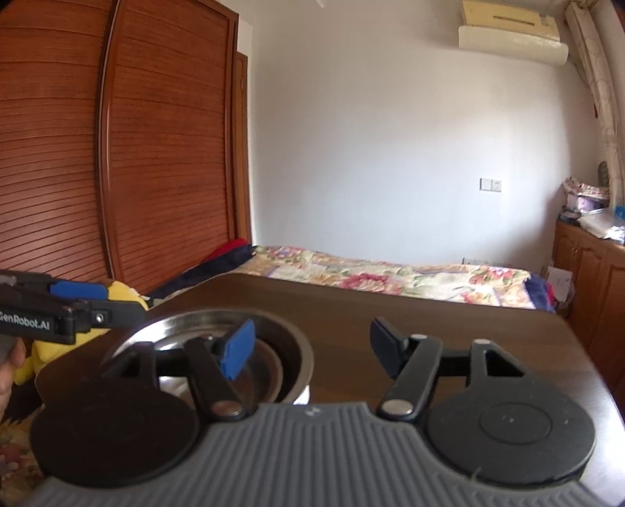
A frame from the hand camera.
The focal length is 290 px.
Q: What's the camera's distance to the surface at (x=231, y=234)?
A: 1.46 m
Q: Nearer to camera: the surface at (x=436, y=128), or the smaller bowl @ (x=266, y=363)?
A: the smaller bowl @ (x=266, y=363)
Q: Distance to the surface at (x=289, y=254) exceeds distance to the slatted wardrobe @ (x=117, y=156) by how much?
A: 0.76 m
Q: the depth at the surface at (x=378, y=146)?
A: 2.03 m
